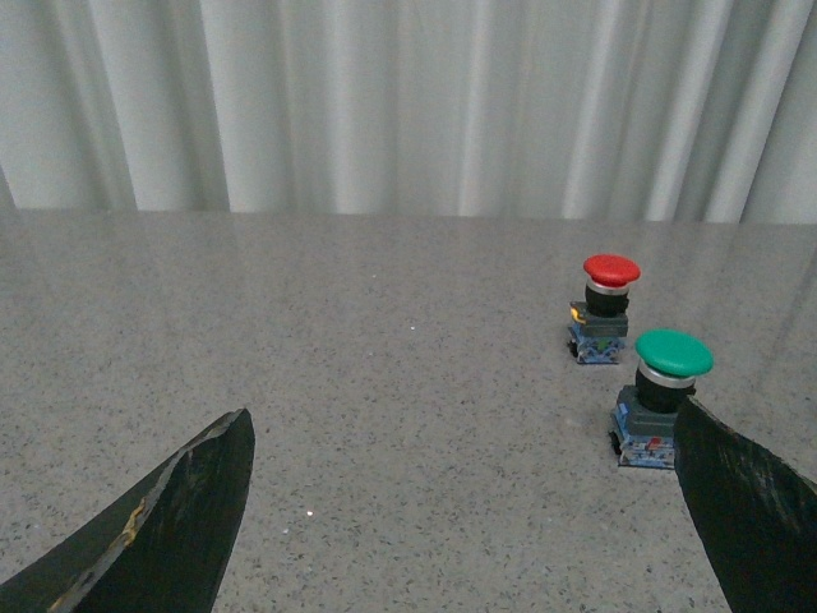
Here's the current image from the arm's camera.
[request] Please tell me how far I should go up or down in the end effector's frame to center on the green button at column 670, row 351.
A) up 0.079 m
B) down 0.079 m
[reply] B)
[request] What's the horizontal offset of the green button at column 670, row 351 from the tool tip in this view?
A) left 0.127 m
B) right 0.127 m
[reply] B)
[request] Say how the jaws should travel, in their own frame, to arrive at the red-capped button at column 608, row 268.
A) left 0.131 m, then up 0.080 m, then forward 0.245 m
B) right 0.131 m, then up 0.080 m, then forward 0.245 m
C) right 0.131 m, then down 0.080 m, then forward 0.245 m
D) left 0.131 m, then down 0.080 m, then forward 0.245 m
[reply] C)
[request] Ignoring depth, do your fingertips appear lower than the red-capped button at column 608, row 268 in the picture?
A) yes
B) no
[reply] A)
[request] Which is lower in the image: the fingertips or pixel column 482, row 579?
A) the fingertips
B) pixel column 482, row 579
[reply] B)
